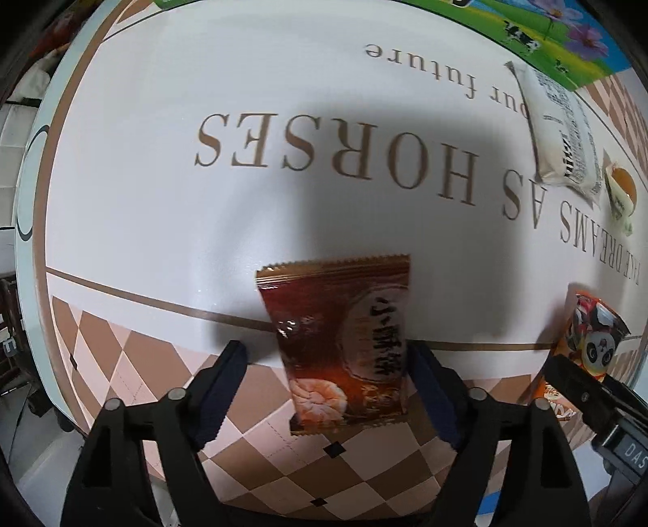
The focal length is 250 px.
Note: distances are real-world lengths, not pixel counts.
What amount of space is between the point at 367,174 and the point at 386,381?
0.295 feet

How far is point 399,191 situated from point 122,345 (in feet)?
0.541

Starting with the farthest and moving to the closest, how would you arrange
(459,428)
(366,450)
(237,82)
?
(366,450) > (237,82) > (459,428)

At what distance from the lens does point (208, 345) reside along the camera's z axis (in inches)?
4.08

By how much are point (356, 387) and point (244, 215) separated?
89mm

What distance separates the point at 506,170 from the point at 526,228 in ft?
0.100

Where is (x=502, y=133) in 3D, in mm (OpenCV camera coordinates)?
(87, -70, 85)

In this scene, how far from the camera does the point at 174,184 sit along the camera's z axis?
0.296 ft

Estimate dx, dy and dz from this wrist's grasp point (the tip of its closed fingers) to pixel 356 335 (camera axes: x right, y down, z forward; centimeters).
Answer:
(1.3, -1.0, -3.0)

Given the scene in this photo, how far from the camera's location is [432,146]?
0.088 meters

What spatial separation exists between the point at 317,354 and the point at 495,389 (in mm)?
108

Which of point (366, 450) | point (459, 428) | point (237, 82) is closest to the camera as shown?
point (459, 428)

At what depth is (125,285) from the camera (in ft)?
0.322

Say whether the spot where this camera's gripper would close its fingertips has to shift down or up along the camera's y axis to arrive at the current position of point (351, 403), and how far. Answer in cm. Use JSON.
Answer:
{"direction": "down", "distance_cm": 2.6}

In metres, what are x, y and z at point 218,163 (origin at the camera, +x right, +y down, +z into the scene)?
(-0.045, -0.046, 0.089)

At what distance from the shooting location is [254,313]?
101 millimetres

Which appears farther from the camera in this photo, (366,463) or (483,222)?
(366,463)

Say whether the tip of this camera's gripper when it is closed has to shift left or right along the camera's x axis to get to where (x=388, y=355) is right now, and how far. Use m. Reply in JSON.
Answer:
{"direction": "right", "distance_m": 0.027}

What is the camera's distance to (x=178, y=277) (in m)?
0.098

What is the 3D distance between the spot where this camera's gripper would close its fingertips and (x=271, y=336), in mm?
37

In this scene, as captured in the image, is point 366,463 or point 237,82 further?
point 366,463

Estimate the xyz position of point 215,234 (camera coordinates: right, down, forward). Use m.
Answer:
(-0.046, -0.017, 0.094)

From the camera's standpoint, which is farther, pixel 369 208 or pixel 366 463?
pixel 366 463

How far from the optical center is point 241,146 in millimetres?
88

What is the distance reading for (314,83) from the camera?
0.270 feet

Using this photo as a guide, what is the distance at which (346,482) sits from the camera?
0.125 metres

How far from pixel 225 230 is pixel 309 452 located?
12.8cm
